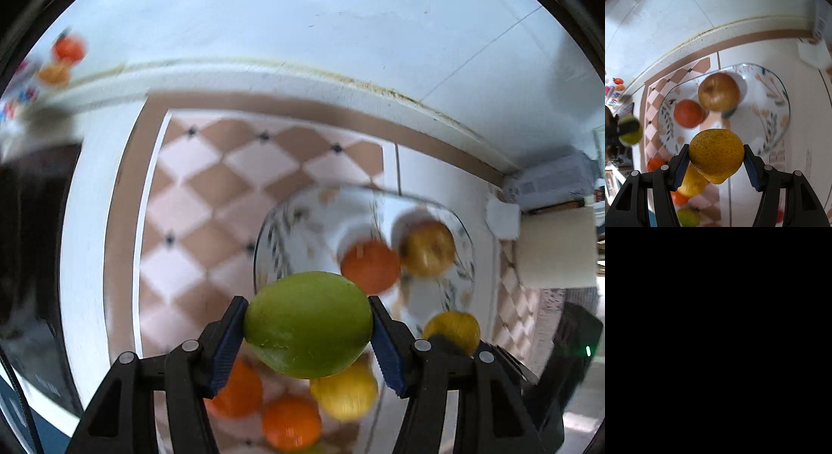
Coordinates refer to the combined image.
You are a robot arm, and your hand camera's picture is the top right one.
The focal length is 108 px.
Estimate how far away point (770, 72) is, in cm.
14.8
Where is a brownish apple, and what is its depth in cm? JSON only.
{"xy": [719, 91], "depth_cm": 14.4}
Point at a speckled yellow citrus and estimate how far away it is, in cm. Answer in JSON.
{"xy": [715, 155], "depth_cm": 8.3}
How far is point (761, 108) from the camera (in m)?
0.168
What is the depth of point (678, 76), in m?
0.279
